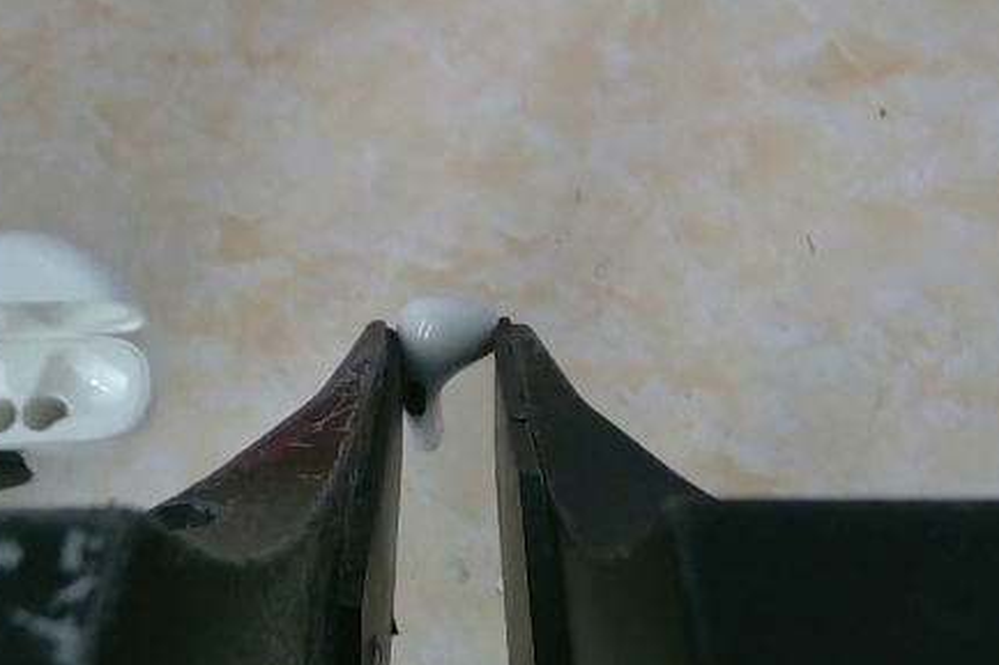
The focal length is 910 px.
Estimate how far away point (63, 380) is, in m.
0.17
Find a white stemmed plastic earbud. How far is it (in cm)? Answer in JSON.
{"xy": [447, 332], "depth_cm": 13.9}
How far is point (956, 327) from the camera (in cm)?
36.4
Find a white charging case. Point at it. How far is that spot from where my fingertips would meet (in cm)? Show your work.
Where the fingertips would meet: at (458, 341), depth ≈ 14.9 cm
White charging case: at (24, 316), depth ≈ 16.9 cm
Ahead = object depth - fingertip depth = 16.9 - 14.9 = 2.0 cm
Right of the fingertips ≈ -8.2 cm
Down from the fingertips ≈ -0.2 cm
Distance = sqrt(ahead^2 + right^2 + down^2) = sqrt(2.0^2 + (-8.2)^2 + (-0.2)^2) = 8.4 cm
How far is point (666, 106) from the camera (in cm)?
43.7
